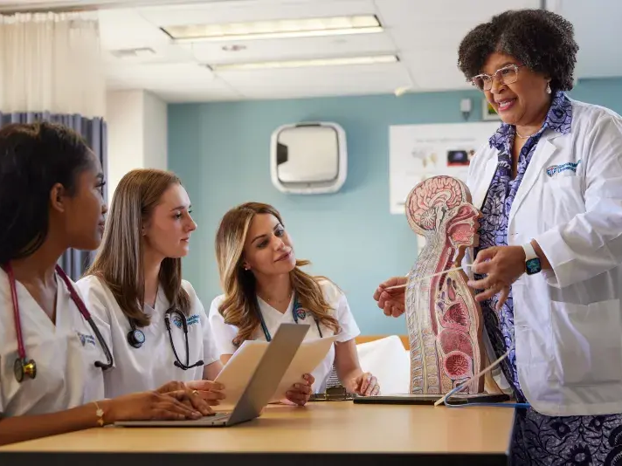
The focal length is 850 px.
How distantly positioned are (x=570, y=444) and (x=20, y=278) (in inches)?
46.2

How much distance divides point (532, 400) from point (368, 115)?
4.48 metres

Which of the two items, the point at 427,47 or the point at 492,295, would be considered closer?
the point at 492,295

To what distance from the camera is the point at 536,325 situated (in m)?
1.83

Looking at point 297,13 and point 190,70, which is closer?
point 297,13

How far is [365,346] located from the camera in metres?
4.50

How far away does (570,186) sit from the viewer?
6.02 ft

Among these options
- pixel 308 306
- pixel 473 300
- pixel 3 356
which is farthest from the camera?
pixel 308 306

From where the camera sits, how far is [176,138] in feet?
20.8

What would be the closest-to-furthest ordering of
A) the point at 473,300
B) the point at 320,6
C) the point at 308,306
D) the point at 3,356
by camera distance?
the point at 3,356 → the point at 473,300 → the point at 308,306 → the point at 320,6

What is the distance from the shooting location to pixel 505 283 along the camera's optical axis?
1.69 meters

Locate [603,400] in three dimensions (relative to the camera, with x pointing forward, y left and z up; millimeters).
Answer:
(1772, -610, -351)

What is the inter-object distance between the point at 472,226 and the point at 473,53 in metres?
0.44

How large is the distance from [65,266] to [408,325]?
2.63 metres

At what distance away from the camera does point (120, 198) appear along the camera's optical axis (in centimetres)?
245

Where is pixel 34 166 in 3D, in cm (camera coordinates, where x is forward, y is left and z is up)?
(165, 54, 13)

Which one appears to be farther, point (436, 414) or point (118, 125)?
point (118, 125)

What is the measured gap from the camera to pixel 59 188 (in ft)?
5.58

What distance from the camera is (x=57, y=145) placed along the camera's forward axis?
5.60 ft

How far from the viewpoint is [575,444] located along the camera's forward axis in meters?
1.77

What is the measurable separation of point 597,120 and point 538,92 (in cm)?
16

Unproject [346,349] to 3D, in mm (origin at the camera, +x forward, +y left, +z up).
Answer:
(2996, -125, -413)

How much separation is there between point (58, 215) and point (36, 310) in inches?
7.9
